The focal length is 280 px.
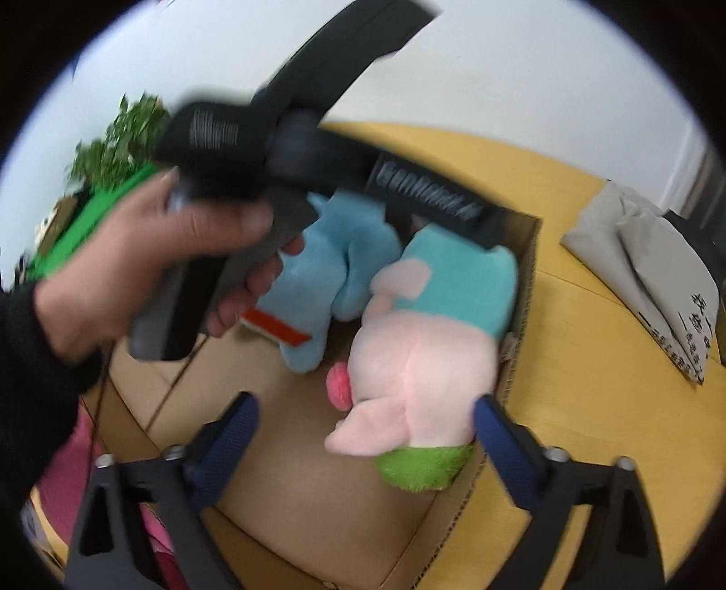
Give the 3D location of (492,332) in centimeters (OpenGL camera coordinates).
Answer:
(8.3, -1.3, -17.1)

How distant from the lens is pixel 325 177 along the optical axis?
0.087 metres

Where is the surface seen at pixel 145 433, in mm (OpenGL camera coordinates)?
(-252, -138, -227)

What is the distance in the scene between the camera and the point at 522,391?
0.214m

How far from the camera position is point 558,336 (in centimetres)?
23.6

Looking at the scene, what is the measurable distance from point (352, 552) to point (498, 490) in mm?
125

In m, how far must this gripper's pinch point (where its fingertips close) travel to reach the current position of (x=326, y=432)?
0.116

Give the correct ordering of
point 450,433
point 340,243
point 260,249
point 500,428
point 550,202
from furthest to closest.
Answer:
point 550,202 > point 340,243 > point 450,433 > point 260,249 > point 500,428

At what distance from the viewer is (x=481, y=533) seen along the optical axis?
15.4cm

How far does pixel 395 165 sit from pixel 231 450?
12.2cm

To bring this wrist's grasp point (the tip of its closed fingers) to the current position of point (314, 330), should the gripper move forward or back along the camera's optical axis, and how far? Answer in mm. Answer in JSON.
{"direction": "forward", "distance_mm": 93}

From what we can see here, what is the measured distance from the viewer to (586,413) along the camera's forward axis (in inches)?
7.45

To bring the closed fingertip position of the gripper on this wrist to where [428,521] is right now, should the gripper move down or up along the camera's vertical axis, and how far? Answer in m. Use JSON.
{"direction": "down", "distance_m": 0.115}

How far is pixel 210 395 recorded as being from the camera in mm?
247

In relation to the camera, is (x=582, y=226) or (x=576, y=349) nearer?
(x=576, y=349)

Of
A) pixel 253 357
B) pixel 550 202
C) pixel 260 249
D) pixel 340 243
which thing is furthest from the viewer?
pixel 550 202

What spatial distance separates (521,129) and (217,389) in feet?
2.369

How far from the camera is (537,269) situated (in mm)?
286

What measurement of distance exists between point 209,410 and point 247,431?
17.8 cm

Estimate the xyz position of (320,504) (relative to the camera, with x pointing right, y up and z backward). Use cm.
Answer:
(-3.6, -15.3, -18.6)

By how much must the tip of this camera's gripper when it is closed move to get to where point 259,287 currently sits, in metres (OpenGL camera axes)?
(-0.055, 0.050, -0.006)

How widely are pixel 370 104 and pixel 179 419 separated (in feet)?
2.424

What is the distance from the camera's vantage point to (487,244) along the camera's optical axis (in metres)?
0.121

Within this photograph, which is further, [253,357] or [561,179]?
[561,179]

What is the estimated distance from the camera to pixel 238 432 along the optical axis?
0.096 metres

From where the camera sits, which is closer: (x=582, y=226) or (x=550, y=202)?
(x=582, y=226)

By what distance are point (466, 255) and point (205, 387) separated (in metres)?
0.274
